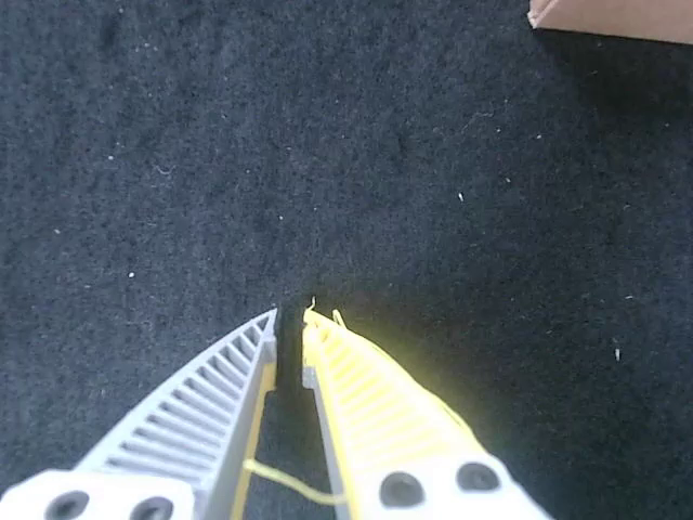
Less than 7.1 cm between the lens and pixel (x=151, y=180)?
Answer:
No
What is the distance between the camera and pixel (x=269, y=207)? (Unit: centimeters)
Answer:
~13.7 cm
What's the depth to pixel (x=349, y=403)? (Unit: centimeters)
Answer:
~9.3 cm
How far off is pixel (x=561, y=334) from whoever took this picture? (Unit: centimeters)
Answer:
~13.7 cm
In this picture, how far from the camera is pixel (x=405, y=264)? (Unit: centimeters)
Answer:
~13.7 cm
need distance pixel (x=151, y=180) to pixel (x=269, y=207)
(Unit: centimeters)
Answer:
~3.3 cm
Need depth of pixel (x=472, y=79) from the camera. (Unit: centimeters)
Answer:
~14.0 cm
